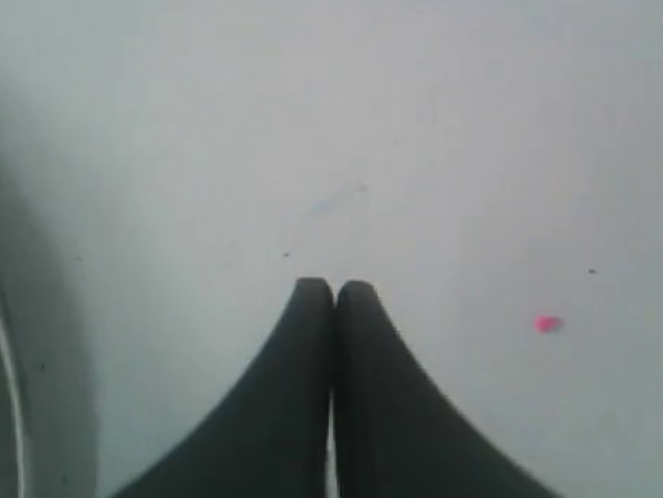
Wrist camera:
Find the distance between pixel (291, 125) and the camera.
Approx. 19.9 centimetres
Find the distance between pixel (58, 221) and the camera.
Approx. 19.8 centimetres
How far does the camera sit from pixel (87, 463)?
Approx. 19.9 centimetres
